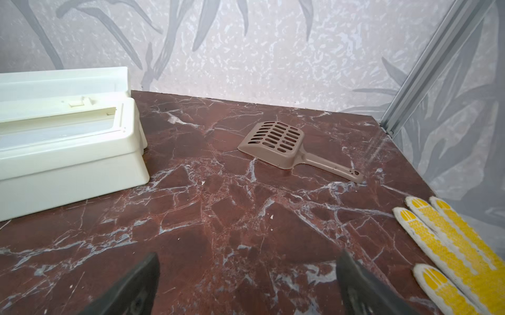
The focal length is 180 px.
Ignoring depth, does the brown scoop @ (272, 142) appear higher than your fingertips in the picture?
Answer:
Yes.
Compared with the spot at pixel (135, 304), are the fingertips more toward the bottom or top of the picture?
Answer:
Top.
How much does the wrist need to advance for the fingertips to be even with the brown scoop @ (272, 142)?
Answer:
About 0.208 metres.
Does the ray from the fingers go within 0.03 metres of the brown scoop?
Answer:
No.
